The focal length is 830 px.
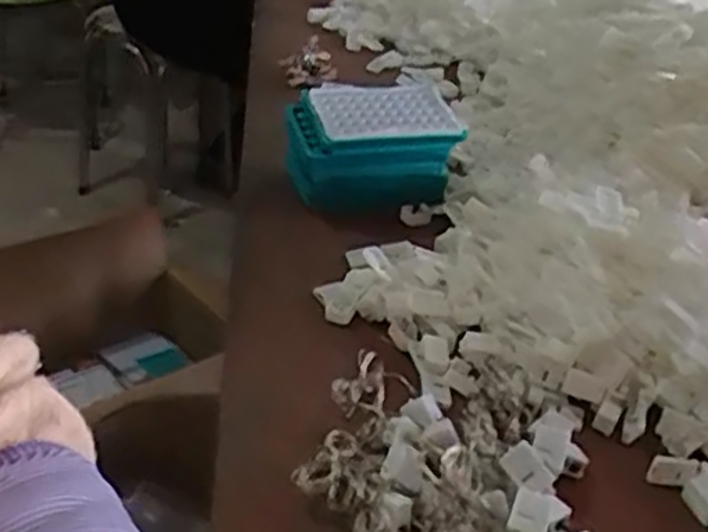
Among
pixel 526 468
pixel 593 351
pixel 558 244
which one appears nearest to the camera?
pixel 526 468

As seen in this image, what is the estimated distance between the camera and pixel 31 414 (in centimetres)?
34.7

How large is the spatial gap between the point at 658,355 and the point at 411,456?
0.21 metres

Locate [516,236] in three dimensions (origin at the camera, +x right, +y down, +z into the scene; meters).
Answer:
(0.134, -0.025, 0.690)

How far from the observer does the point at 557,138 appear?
3.122 feet

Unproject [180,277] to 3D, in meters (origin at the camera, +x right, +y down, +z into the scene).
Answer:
(-0.369, 0.025, 1.764)

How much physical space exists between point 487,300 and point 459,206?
5.89 inches

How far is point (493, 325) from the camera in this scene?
60.6 centimetres

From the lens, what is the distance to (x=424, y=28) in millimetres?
1370

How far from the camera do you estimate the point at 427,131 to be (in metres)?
0.76

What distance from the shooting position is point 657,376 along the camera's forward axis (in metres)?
0.57

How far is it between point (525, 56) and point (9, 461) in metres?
1.03

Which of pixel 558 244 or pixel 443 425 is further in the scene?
pixel 558 244

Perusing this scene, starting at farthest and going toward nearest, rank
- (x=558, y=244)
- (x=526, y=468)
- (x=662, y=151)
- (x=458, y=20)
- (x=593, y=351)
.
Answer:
(x=458, y=20) → (x=662, y=151) → (x=558, y=244) → (x=593, y=351) → (x=526, y=468)

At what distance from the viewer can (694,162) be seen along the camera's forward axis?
75.9cm

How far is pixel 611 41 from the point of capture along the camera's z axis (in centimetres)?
109.5

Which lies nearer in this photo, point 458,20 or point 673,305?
point 673,305

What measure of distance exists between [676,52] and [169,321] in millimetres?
1118

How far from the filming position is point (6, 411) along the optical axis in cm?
33.2

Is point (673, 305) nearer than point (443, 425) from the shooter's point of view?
No

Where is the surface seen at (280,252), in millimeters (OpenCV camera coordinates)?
(-63, -11, 717)

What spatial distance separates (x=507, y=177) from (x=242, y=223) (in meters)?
0.27

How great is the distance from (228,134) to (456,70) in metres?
1.41
